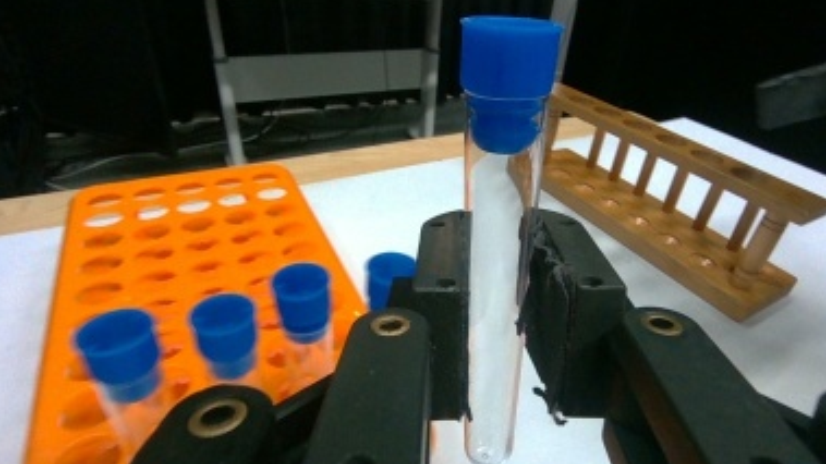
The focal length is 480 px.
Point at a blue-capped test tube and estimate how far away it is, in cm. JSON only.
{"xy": [508, 44], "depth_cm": 6.4}
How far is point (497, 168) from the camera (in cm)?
7.2
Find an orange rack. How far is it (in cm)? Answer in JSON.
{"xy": [175, 240], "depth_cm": 25.0}
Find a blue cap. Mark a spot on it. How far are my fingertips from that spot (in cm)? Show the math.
Where the fingertips would meet: pixel (493, 267), depth ≈ 11.4 cm
Blue cap: pixel (301, 279), depth ≈ 13.4 cm
Forward = object depth - fingertip depth = 13.4 - 11.4 = 2.0 cm
Right of the fingertips ≈ -5.2 cm
Down from the fingertips ≈ 0.5 cm
Straight-line distance = sqrt(forward^2 + right^2 + down^2) = sqrt(2.0^2 + (-5.2)^2 + 0.5^2) = 5.6 cm
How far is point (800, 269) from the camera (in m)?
0.373
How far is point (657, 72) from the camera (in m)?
1.294
